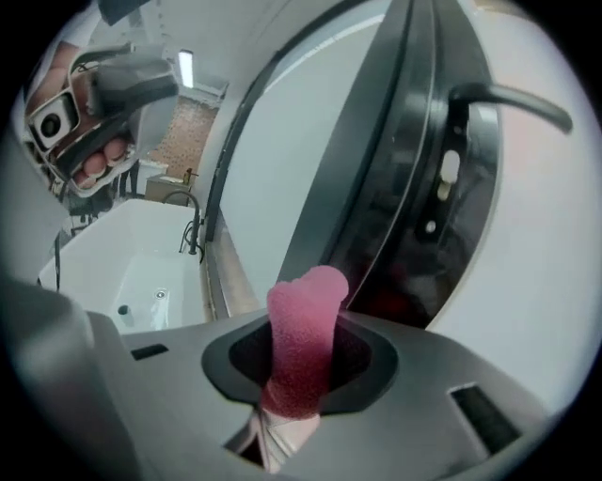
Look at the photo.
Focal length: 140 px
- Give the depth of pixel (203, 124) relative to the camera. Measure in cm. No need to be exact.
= 197
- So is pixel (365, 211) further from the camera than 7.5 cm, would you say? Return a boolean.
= True
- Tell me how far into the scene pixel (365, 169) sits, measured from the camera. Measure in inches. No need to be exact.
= 5
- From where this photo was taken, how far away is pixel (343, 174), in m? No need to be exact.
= 0.14
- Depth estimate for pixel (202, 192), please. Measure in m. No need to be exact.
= 1.77
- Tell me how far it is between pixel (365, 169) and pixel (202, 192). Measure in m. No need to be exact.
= 2.30
